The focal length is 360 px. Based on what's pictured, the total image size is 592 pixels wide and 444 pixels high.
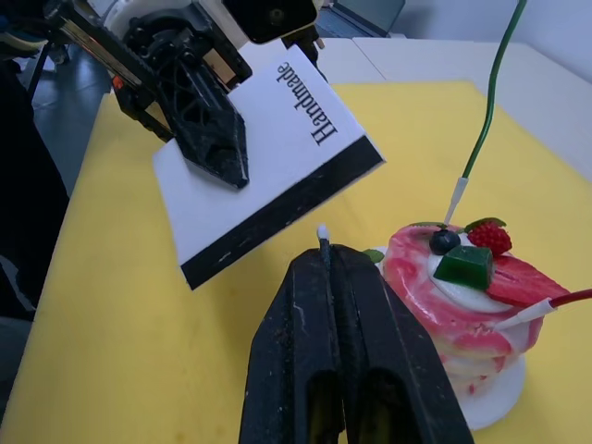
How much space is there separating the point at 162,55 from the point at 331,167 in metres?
0.09

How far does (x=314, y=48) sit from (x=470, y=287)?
15.8cm

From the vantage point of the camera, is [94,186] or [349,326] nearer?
[349,326]

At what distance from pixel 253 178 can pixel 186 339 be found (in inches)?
4.44

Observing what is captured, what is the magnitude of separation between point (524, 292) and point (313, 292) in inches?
5.08

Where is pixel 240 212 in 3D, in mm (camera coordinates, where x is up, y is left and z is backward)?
(2, 19, -125)

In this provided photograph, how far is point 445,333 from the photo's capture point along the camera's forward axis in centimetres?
15.9

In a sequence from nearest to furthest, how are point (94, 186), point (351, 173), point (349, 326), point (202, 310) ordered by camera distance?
1. point (349, 326)
2. point (351, 173)
3. point (202, 310)
4. point (94, 186)

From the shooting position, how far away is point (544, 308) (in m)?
0.15

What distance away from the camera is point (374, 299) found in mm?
70

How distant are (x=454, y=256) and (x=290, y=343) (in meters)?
0.12

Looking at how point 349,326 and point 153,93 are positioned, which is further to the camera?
point 153,93

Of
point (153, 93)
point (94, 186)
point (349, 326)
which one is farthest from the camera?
point (94, 186)

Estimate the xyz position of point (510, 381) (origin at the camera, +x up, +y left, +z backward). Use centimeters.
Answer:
(-9.1, -12.0, -19.8)

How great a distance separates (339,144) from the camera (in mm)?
118

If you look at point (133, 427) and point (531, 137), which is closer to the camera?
point (133, 427)

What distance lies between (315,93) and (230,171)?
1.63 inches

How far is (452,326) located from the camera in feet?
0.52

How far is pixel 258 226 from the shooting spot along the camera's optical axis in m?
0.12

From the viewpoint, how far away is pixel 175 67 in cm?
14.7

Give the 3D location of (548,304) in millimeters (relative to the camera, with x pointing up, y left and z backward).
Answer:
(-35, -103, -145)

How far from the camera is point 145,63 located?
5.94 inches

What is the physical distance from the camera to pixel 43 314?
0.19m
